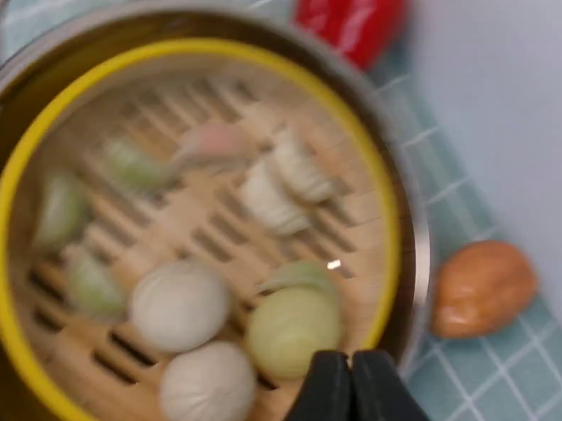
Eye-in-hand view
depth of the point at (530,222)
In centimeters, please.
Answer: 50.7 cm
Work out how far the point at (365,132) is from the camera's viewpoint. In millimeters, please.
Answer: 390 mm
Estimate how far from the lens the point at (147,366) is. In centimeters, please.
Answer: 34.3 cm
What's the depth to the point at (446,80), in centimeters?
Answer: 50.3 cm
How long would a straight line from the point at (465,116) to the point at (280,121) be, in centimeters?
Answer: 18.9 cm
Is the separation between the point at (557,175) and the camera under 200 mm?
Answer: Nope
